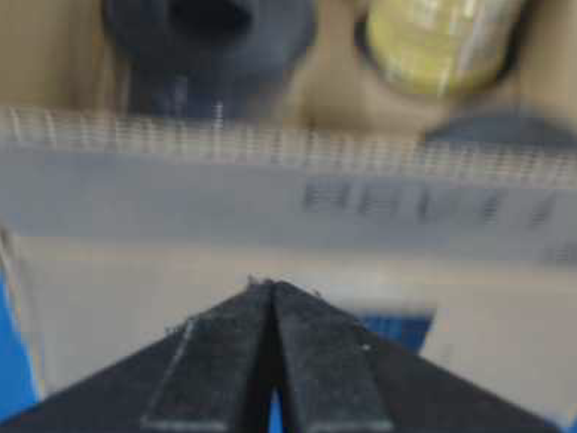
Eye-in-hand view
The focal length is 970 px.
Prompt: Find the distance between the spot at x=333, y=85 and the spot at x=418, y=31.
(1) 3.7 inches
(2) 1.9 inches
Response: 2

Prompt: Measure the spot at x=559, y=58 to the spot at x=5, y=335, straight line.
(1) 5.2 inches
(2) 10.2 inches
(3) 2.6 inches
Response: 2

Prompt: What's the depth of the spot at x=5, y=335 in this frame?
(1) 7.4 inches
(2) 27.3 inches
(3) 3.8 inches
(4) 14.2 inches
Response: 4

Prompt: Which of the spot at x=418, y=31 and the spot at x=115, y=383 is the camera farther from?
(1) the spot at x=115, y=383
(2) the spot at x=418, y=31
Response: 2

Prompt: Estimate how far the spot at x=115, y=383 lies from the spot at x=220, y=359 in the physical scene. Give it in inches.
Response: 0.6 inches

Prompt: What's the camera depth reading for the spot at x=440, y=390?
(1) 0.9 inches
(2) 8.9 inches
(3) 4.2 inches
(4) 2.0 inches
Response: 3

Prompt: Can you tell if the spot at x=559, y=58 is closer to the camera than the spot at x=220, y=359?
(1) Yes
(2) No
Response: 2

